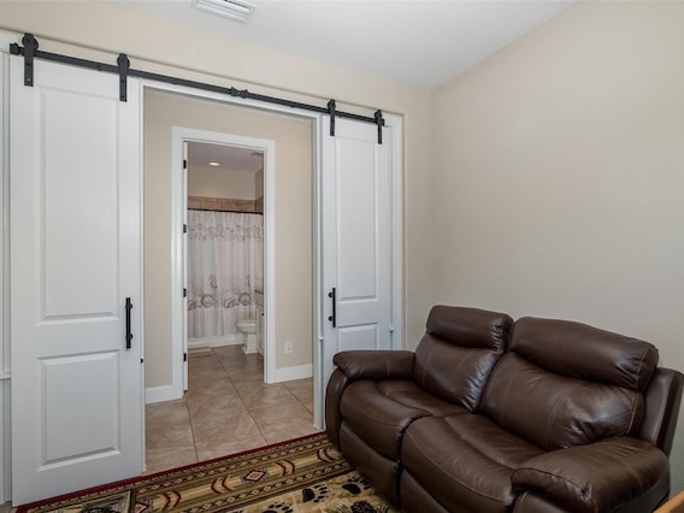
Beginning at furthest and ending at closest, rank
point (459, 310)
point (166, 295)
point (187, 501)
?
point (166, 295) → point (459, 310) → point (187, 501)

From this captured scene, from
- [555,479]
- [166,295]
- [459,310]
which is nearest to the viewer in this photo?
[555,479]

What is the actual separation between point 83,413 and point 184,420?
3.31 ft

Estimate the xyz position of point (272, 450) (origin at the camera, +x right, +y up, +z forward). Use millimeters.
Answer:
(-465, -1306, 2467)

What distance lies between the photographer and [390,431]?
5.88ft

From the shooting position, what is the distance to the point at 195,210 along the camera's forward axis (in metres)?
5.27

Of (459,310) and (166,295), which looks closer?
(459,310)

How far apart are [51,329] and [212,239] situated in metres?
3.42

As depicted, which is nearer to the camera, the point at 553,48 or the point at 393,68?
the point at 553,48

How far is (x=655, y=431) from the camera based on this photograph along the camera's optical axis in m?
1.47

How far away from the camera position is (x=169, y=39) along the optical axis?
2.30 m

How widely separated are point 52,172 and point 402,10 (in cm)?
219

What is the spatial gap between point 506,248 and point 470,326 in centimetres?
67

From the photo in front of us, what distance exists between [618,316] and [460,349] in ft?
2.81

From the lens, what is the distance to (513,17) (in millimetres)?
2242

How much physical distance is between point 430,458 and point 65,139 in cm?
247

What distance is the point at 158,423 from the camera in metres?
2.91

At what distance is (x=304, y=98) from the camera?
2.75 metres

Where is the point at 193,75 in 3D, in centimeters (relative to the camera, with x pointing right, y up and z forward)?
(-97, 118, 239)

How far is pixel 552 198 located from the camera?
7.47ft

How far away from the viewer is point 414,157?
318 cm

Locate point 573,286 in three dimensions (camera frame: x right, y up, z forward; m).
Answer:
(1.36, -0.17, 2.15)

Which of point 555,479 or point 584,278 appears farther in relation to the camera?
point 584,278
